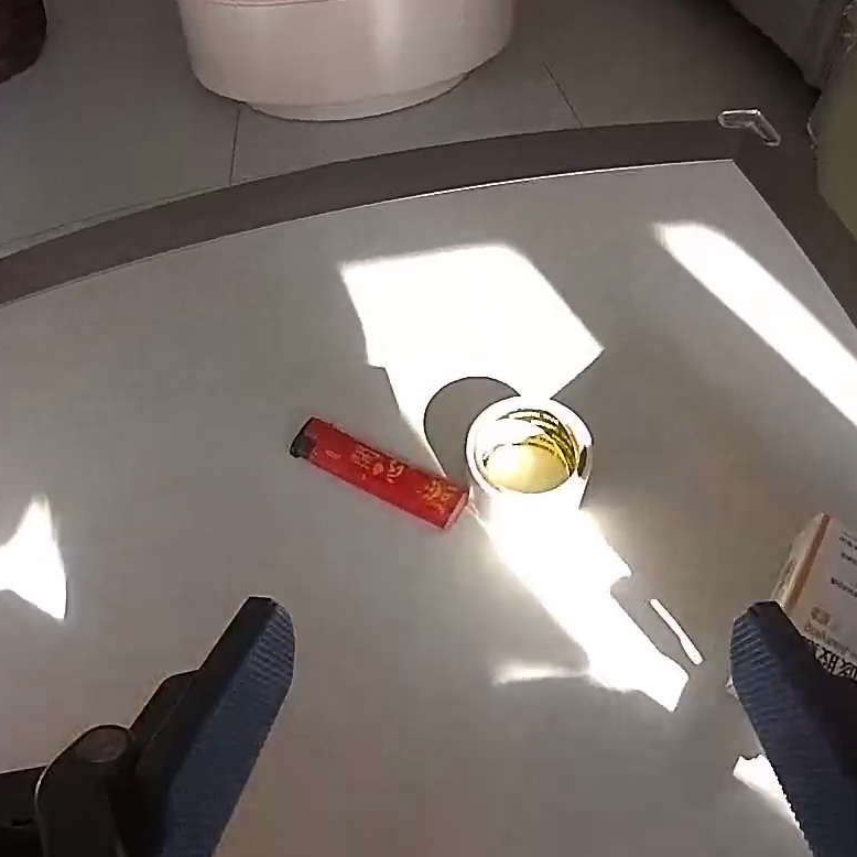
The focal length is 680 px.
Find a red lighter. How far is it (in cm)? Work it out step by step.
Position in the image: (380, 469)
Endpoints: (296, 434), (461, 512)
Size in the image = √((461 - 296)² + (512 - 434)²) = 183 px
Actual size ≈ 7.8 cm
Depth = focal length · actual size / size in the image = 680 · 7.8 / 183 = 29.0 cm
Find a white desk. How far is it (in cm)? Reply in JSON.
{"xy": [476, 765], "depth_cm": 22.3}
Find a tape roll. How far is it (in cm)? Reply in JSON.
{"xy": [528, 447], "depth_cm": 26.8}
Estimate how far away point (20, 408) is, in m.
0.290
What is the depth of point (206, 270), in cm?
34.2
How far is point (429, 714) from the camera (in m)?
0.232
